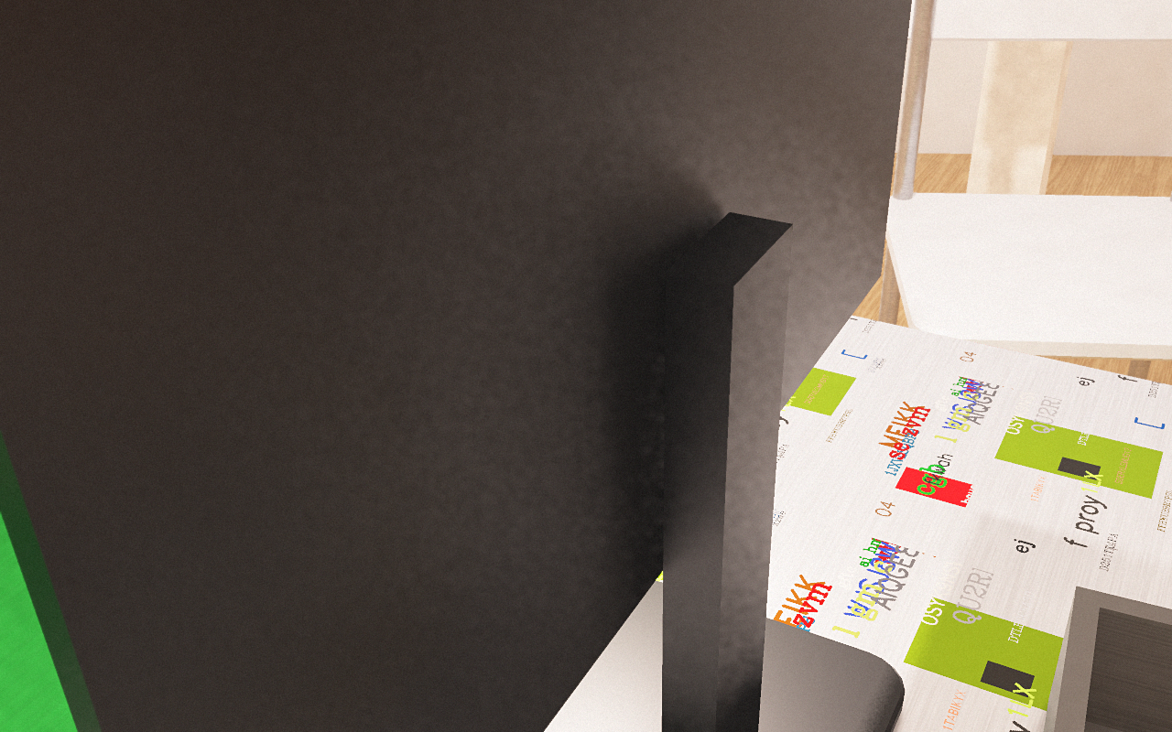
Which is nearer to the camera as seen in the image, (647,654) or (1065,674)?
(1065,674)

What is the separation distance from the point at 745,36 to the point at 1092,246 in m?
1.279

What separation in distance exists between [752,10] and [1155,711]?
1.271ft

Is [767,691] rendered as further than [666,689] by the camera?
Yes

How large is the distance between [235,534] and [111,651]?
0.034 m

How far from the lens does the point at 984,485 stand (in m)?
0.759

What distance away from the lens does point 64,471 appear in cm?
20.1

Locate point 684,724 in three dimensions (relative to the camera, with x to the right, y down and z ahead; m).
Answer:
(0.042, 0.153, 0.512)

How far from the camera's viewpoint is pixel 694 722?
0.508 meters

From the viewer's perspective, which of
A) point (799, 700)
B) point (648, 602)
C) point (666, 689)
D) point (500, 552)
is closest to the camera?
point (500, 552)

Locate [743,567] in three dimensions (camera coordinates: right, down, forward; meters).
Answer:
(0.063, 0.082, 0.483)

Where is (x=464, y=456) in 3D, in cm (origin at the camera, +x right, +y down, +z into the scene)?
(-3.2, 2.4, 31.8)

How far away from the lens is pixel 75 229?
19.2cm

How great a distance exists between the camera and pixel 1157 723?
0.572 m

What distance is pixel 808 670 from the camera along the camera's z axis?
0.613 metres

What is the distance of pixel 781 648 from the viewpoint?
62.7 centimetres

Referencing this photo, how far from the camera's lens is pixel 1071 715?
49.9 cm

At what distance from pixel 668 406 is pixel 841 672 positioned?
0.248 meters

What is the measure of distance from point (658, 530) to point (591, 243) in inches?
5.89

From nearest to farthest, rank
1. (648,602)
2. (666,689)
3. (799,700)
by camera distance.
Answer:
(666,689) → (799,700) → (648,602)

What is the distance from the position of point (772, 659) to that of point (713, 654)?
0.149 m

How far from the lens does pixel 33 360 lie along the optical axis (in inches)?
7.49

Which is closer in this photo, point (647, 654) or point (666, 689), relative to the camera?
point (666, 689)
